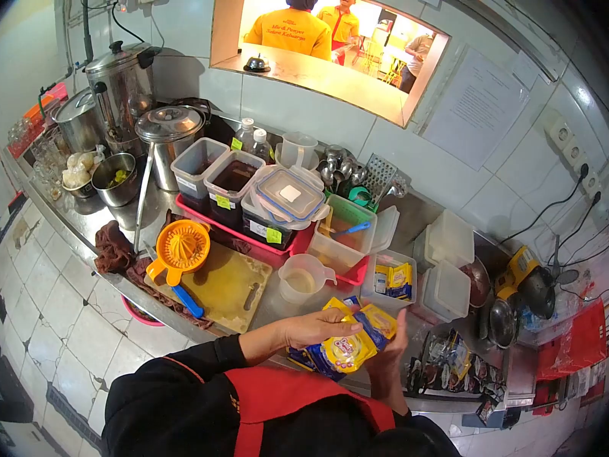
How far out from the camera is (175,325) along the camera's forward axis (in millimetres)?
450

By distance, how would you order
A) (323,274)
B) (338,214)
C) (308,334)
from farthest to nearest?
1. (338,214)
2. (323,274)
3. (308,334)

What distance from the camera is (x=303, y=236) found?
63.3 centimetres

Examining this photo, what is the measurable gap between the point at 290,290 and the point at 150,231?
42.3cm

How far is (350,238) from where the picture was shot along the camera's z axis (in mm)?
660

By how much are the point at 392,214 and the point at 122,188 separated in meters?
0.810

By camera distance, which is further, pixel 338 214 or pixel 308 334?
pixel 338 214

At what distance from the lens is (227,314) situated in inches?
19.59

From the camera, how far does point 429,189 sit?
2.237 ft

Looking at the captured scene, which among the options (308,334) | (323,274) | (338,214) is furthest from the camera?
(338,214)

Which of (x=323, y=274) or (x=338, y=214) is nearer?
(x=323, y=274)

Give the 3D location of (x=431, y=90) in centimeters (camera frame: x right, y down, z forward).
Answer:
(31.1, -33.2, 43.3)

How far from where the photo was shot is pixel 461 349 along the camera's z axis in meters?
0.531

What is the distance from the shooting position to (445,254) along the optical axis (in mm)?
623

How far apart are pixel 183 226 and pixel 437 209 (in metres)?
0.741

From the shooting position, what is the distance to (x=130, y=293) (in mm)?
452

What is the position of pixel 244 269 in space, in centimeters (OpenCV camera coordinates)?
(-15.0, 10.4, 57.4)

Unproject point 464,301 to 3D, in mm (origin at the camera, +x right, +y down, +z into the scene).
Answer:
(457, 205, 530)

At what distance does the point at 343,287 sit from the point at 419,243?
12.55 inches

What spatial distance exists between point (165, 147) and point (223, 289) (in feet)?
1.433

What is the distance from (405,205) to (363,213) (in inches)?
15.57

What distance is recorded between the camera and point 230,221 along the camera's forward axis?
57.5 cm
